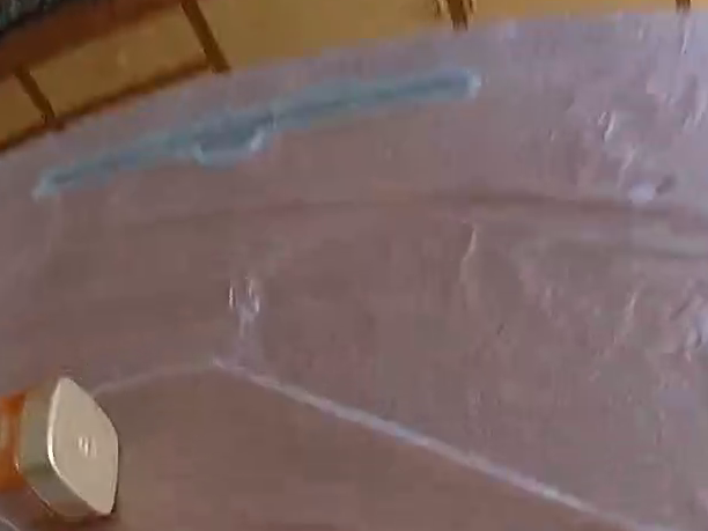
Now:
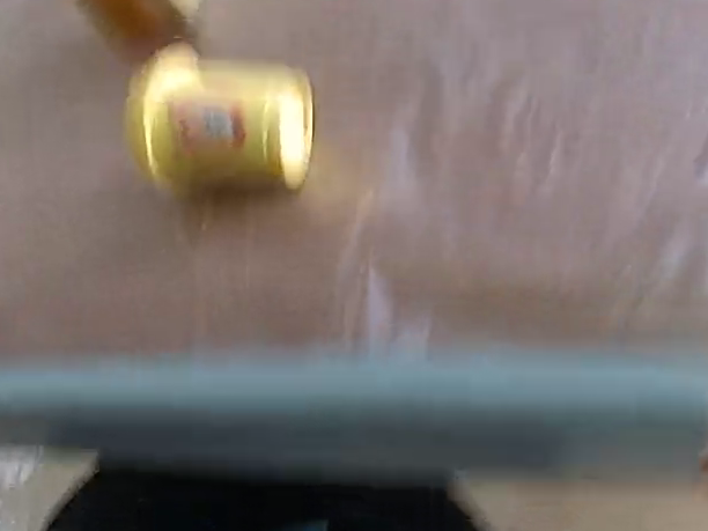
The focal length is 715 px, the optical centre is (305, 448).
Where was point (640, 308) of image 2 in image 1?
out of view
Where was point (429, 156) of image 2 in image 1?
out of view
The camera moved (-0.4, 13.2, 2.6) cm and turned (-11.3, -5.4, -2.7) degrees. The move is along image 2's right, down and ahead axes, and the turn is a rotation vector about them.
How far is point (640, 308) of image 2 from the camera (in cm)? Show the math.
In image 1: out of view, so can't triangulate
Depth by eye: about 13.1 cm
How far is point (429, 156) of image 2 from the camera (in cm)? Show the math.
In image 1: out of view, so can't triangulate
Depth by eye: about 16.5 cm
